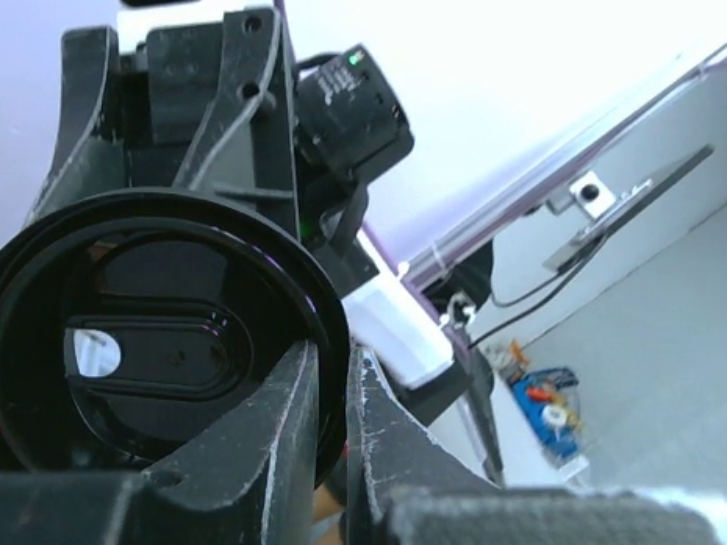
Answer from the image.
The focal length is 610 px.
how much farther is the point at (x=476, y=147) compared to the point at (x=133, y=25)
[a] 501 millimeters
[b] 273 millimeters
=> a
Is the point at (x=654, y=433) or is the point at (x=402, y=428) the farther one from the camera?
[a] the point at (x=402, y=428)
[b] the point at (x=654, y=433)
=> b
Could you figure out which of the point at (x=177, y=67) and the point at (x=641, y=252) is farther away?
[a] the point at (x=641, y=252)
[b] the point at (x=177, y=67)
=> a
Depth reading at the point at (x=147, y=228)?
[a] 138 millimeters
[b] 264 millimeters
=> a
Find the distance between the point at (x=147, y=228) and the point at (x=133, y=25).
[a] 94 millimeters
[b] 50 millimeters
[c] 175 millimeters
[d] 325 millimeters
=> c
